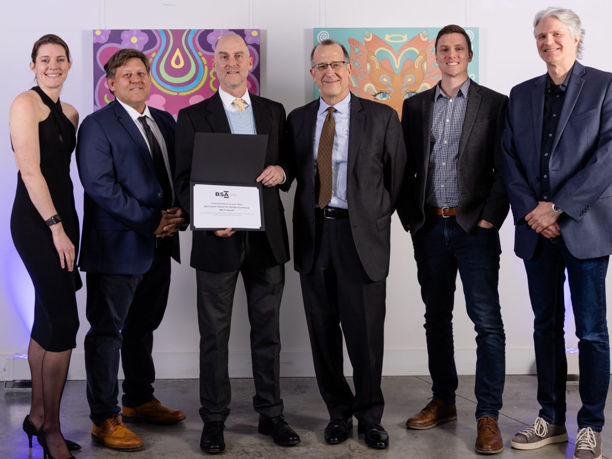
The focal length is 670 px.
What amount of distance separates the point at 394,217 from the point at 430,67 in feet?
3.47

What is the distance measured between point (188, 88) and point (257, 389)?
7.05 feet

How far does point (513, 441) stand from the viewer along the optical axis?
327cm

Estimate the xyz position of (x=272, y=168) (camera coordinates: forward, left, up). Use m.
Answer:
(3.28, 0.16, 0.30)

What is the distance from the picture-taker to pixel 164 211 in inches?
135

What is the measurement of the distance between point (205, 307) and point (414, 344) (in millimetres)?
1891

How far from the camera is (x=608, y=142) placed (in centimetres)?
301

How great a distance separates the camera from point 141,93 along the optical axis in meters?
3.43

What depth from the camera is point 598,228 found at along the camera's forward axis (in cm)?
305

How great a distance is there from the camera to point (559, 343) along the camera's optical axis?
10.7ft

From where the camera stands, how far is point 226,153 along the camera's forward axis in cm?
317

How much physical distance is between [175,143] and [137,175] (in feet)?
0.81

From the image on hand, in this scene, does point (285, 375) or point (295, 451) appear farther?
point (285, 375)

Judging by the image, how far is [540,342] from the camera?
10.8ft

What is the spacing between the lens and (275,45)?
14.9 ft

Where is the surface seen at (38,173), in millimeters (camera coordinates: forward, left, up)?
(3080, 1211, 256)

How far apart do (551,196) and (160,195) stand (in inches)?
74.5

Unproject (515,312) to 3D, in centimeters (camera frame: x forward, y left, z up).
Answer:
(467, -146, -58)

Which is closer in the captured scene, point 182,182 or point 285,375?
point 182,182

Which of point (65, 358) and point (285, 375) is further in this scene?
point (285, 375)

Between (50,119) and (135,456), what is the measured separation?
5.39 feet
